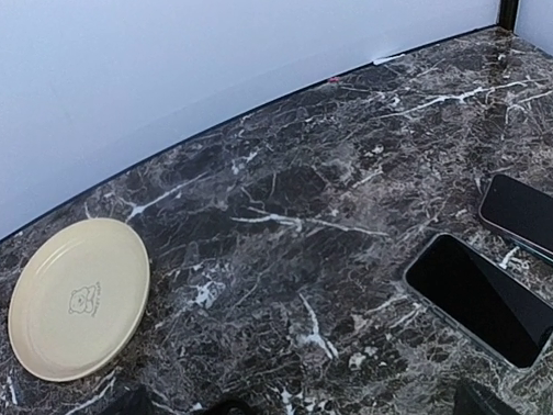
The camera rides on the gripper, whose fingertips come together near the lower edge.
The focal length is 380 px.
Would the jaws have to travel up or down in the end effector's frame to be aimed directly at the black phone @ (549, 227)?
Down.
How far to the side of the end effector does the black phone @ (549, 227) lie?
25.5 centimeters to the right.
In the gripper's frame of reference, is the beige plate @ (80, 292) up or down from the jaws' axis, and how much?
14.9 centimeters down.
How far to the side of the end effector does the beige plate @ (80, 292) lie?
24.8 centimeters to the left.
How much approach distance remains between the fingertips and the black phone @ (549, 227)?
Approx. 22.8 centimeters.
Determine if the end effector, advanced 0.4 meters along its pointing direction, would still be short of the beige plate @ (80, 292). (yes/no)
No
